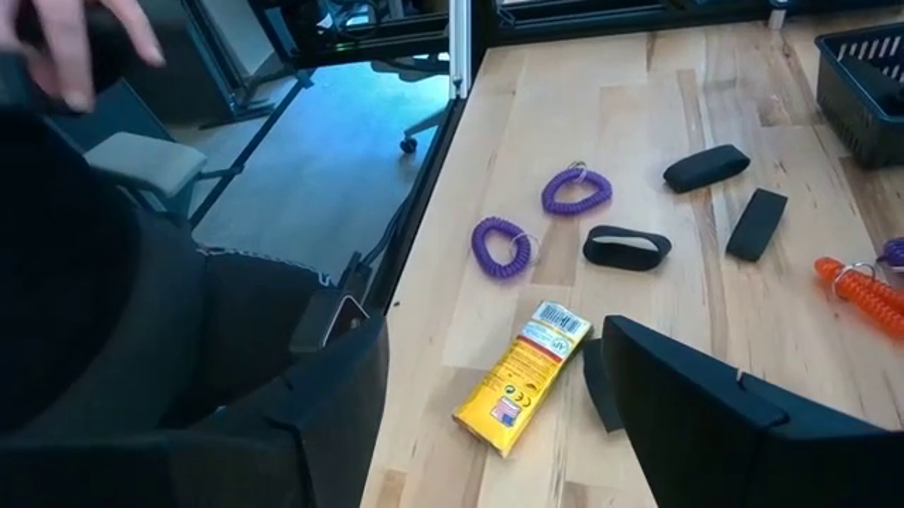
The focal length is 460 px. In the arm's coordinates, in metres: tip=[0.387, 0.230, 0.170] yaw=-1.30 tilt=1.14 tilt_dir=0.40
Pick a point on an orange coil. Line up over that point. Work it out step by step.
Orange coil: pixel (865, 289)
Where the gripper would land: below the picture
Offset right in the picture ≈ 0.181 m
Offset up in the picture ≈ 0.103 m
Picture right, in the arm's axes = (cos(yaw), sin(yaw)) = (cos(-1.30), sin(-1.30)) = (0.267, -0.964)
Picture up, in the arm's axes = (-sin(yaw), cos(yaw)) = (0.964, 0.267)
Move = offset right × picture right + offset up × picture up = 0.181 × (0.267, -0.964) + 0.103 × (0.964, 0.267) = (0.148, -0.147) m
New position = tip + move = (0.387, 0.230) + (0.148, -0.147) = (0.535, 0.083) m
Distance to move = √(0.148² + (-0.147)²) = 0.209 m
Already lined up (within 0.02 m)? 0.209 ≥ 0.02, so no
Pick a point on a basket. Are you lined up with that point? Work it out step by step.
Basket: pixel (867, 127)
Where the gripper would land: below the picture
Offset right in the picture ≈ 0.231 m
Offset up in the picture ≈ 0.210 m
Picture right, in the arm's axes = (cos(yaw), sin(yaw)) = (cos(-1.30), sin(-1.30)) = (0.267, -0.964)
Picture up, in the arm's axes = (-sin(yaw), cos(yaw)) = (0.964, 0.267)
Move = offset right × picture right + offset up × picture up = 0.231 × (0.267, -0.964) + 0.210 × (0.964, 0.267) = (0.264, -0.167) m
New position = tip + move = (0.387, 0.230) + (0.264, -0.167) = (0.651, 0.063) m
Distance to move = √(0.264² + (-0.167)²) = 0.312 m
Lined up (within 0.02 m)? 0.312 ≥ 0.02, so no
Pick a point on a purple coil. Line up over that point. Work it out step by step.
Purple coil: pixel (495, 225)
Where the gripper would land: below the picture
Offset right in the picture ≈ -0.028 m
Offset up in the picture ≈ 0.205 m
Picture right, in the arm's axes = (cos(yaw), sin(yaw)) = (cos(-1.30), sin(-1.30)) = (0.267, -0.964)
Picture up, in the arm's axes = (-sin(yaw), cos(yaw)) = (0.964, 0.267)
Move = offset right × picture right + offset up × picture up = -0.028 × (0.267, -0.964) + 0.205 × (0.964, 0.267) = (0.190, 0.082) m
New position = tip + move = (0.387, 0.230) + (0.190, 0.082) = (0.577, 0.312) m
Distance to move = √(0.190² + 0.082²) = 0.207 m
Already lined up (within 0.02 m)? 0.207 ≥ 0.02, so no
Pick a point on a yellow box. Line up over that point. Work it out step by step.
Yellow box: pixel (497, 409)
Where the gripper would land: below the picture
Offset right in the picture ≈ -0.033 m
Offset up in the picture ≈ 0.052 m
Picture right, in the arm's axes = (cos(yaw), sin(yaw)) = (cos(-1.30), sin(-1.30)) = (0.267, -0.964)
Picture up, in the arm's axes = (-sin(yaw), cos(yaw)) = (0.964, 0.267)
Move = offset right × picture right + offset up × picture up = -0.033 × (0.267, -0.964) + 0.052 × (0.964, 0.267) = (0.041, 0.046) m
New position = tip + move = (0.387, 0.230) + (0.041, 0.046) = (0.428, 0.276) m
Distance to move = √(0.041² + 0.046²) = 0.062 m
Already lined up (within 0.02 m)? 0.062 ≥ 0.02, so no
